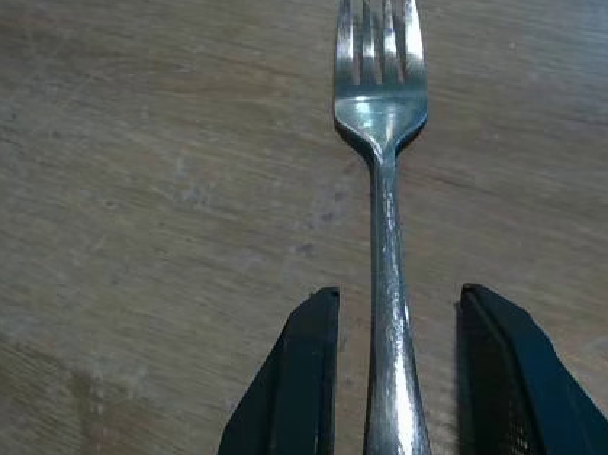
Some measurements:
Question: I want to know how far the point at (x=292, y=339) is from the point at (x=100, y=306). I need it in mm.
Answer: 58 millimeters

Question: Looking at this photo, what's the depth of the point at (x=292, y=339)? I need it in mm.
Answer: 83 millimeters

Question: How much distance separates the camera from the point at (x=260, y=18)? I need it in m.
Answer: 0.172 meters

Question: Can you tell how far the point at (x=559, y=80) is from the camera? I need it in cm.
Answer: 14.5 centimeters

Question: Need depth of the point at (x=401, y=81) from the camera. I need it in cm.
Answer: 14.0 centimeters

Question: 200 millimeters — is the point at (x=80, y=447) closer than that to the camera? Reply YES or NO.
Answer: YES

